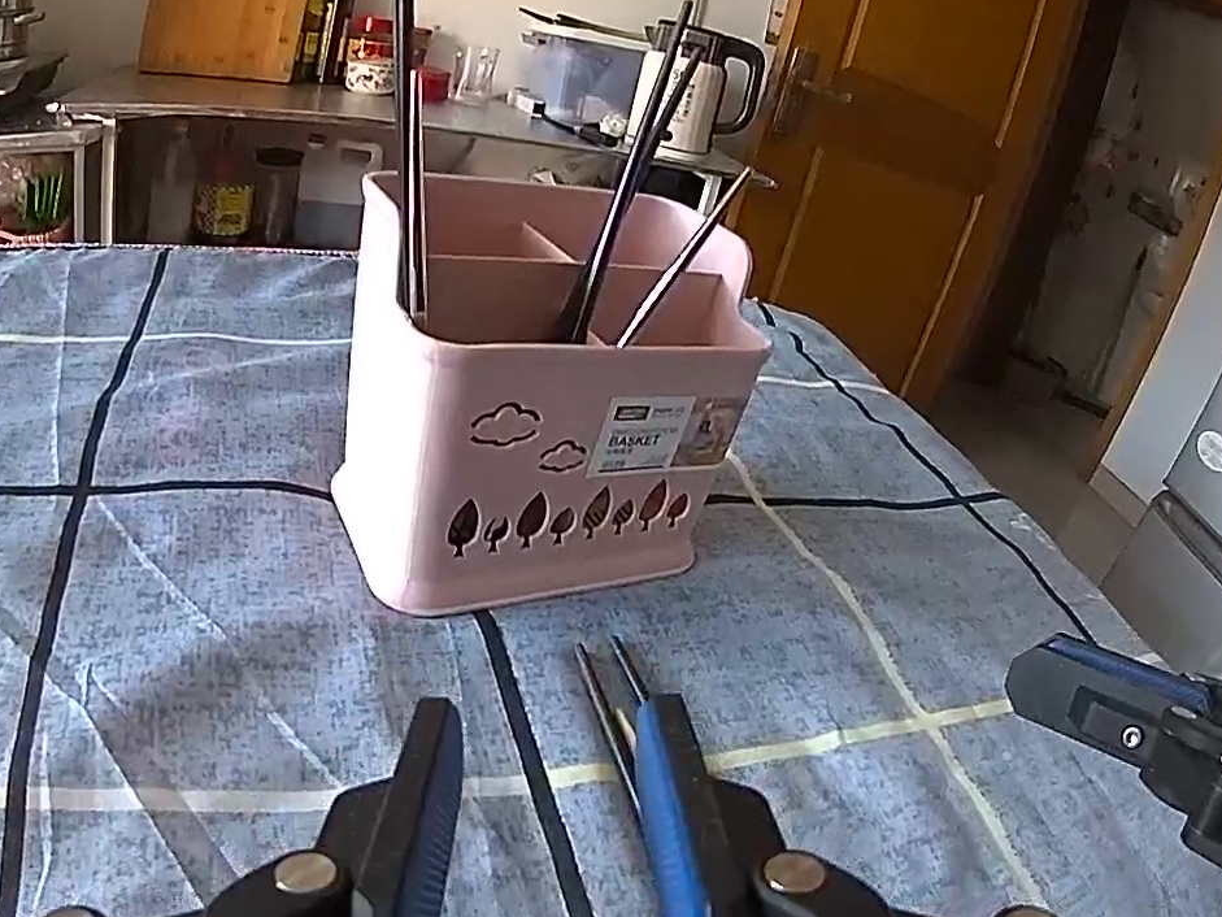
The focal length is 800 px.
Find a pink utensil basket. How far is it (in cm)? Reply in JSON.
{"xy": [508, 468], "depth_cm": 27.4}
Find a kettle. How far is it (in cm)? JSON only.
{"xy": [696, 121], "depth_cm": 120.3}
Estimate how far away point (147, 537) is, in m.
0.29
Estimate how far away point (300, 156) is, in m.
1.35
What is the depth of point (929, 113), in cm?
138.5
